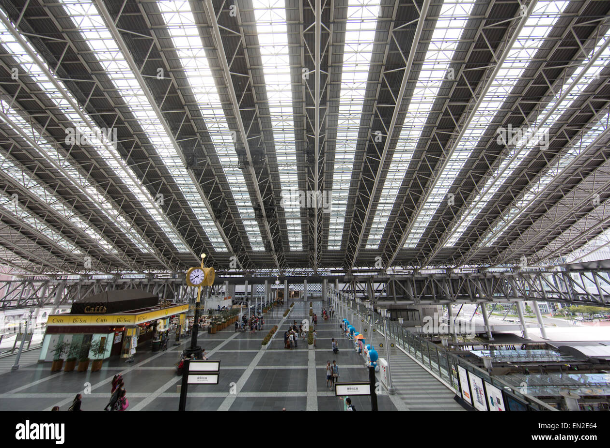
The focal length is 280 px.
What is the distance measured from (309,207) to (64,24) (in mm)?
22858

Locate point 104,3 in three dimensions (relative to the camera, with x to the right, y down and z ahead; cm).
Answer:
(-1042, -1150, 1464)

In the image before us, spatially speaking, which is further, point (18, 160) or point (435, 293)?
point (435, 293)

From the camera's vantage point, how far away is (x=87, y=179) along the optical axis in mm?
27529

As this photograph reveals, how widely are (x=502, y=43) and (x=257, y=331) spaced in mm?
30962

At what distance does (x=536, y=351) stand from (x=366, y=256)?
87.6 feet

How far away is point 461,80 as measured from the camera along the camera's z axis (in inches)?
767

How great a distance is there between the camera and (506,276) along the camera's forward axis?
4932cm

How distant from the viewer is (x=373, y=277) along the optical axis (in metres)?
51.5

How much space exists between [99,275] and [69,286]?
19.1ft

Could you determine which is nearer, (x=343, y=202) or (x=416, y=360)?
(x=416, y=360)

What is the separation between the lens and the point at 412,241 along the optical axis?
4166cm

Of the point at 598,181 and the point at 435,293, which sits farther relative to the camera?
the point at 435,293

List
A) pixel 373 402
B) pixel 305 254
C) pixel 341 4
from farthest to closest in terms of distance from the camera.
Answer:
pixel 305 254 → pixel 341 4 → pixel 373 402

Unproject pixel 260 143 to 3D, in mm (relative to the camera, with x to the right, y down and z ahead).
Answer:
(-3829, -7020, 24450)

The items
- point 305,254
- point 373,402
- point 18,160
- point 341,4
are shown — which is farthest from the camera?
point 305,254

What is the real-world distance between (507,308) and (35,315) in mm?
106639

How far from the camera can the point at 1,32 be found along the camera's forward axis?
649 inches

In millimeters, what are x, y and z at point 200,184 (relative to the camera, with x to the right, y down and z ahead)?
(-10599, -4024, 28669)

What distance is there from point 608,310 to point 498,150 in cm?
7217

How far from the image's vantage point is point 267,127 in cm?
2305

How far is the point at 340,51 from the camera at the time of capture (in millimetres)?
17449

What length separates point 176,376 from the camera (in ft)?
52.6
